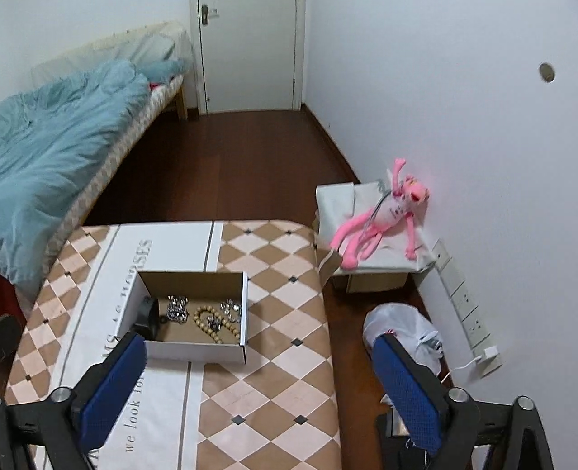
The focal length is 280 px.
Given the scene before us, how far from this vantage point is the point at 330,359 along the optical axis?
38.7 cm

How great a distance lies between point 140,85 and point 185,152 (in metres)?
0.623

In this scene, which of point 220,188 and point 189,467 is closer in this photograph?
point 189,467

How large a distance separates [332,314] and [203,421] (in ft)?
2.276

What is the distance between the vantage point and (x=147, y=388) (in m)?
0.320

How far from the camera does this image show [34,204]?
44.4cm

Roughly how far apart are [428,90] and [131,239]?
96.5cm

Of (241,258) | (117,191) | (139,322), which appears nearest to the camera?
(139,322)

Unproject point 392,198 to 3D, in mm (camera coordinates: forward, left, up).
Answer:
(919, -359, 128)

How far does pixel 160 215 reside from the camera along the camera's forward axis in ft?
4.177

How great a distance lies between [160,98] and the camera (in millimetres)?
1384

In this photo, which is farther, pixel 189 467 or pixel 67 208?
pixel 67 208

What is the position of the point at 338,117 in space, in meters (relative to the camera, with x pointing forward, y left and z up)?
(1.621, -0.323, 0.731)

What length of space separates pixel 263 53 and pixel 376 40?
4.542 ft

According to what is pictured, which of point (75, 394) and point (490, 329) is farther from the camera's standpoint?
point (490, 329)

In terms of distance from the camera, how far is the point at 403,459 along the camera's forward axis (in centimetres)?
55.4

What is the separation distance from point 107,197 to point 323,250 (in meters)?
1.361

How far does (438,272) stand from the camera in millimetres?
821

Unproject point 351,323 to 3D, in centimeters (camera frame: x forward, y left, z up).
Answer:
(91.7, -22.2, -30.2)

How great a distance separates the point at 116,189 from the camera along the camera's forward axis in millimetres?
1417

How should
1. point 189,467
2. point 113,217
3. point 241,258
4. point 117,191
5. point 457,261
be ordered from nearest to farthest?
point 189,467
point 241,258
point 457,261
point 113,217
point 117,191

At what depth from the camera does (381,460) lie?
577mm

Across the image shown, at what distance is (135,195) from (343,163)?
122.4cm
